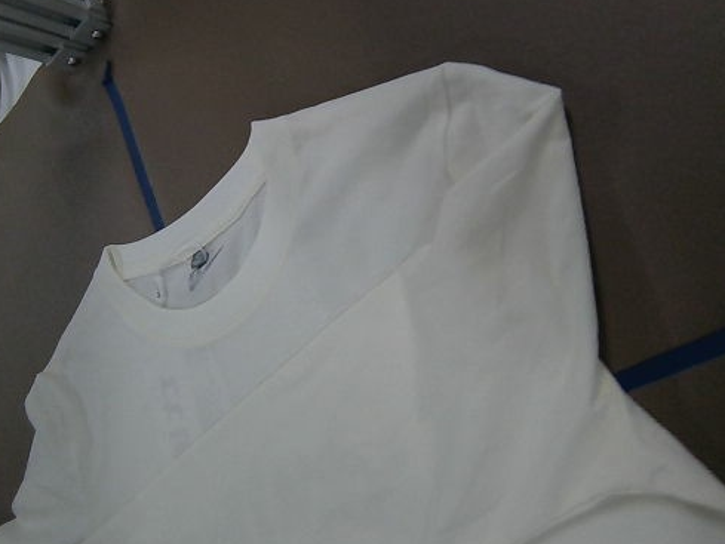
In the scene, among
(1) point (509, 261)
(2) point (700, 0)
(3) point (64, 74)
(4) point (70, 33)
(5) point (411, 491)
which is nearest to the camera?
(2) point (700, 0)

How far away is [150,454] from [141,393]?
4.4 centimetres

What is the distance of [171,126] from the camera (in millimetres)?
482

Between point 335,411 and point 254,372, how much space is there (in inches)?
2.69

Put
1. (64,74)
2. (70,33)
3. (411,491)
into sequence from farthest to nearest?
(64,74)
(70,33)
(411,491)

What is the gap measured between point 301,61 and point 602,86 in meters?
0.182

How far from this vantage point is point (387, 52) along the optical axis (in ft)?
1.263

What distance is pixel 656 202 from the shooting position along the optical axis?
12.17 inches

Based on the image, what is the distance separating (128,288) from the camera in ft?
1.664

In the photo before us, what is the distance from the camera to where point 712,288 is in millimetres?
297

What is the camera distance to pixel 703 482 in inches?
11.57

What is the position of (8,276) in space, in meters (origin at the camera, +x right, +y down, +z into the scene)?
(-0.313, 0.004, 0.594)

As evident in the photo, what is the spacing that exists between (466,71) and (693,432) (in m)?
0.203

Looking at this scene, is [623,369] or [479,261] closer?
[623,369]

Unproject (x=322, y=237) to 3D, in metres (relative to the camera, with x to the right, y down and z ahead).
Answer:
(-0.024, -0.020, 0.410)

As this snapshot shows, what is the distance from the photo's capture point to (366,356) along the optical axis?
1.280 ft

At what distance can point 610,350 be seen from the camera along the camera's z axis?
0.322 metres

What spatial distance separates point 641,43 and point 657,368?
14.6 cm

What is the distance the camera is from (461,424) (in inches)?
14.03

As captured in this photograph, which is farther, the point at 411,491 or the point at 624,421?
the point at 411,491

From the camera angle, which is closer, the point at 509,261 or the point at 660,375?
the point at 660,375

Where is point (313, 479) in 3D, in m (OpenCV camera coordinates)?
(-0.029, 0.124, 0.409)

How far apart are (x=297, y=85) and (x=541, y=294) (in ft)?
0.650
